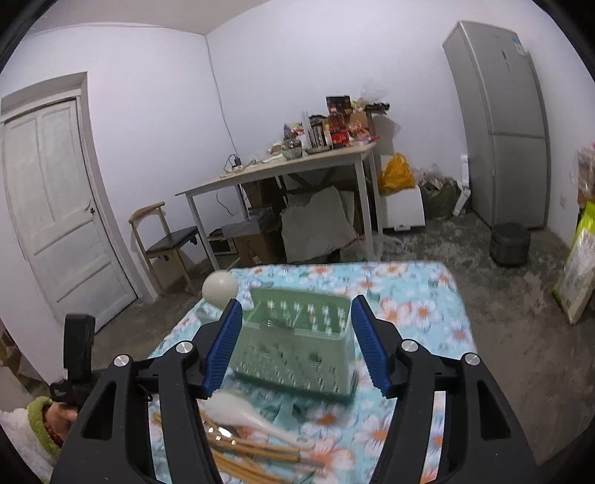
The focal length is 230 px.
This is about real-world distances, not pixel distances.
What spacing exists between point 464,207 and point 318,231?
4.623 ft

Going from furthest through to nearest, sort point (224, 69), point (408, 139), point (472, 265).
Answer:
point (224, 69)
point (408, 139)
point (472, 265)

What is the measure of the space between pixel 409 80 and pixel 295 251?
185.2 centimetres

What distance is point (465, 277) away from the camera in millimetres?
1017

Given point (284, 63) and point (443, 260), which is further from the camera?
point (284, 63)

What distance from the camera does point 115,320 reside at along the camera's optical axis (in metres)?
1.355

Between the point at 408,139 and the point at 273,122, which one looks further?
the point at 273,122

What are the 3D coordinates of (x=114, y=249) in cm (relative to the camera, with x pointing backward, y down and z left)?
(-147.2, 5.5, 153.6)

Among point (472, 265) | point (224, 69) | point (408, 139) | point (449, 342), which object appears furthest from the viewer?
point (224, 69)

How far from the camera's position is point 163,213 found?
5.596ft

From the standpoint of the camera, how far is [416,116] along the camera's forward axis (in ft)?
5.418

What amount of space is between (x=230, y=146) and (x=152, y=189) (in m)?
1.183

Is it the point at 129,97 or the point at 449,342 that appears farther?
the point at 129,97

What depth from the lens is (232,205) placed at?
231.0cm

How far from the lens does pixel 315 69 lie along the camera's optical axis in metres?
1.778

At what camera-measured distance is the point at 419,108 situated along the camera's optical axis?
5.265ft

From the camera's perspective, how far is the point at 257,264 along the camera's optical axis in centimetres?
159.5

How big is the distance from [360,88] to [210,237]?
202.9cm

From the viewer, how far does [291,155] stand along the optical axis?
1.248 metres

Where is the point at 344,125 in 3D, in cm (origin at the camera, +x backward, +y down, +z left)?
(-129.7, -73.3, -29.6)

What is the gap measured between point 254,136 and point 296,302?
2465mm

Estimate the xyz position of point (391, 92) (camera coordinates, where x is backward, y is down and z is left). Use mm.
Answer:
(-1638, -1364, -862)

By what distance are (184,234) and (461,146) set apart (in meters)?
2.496
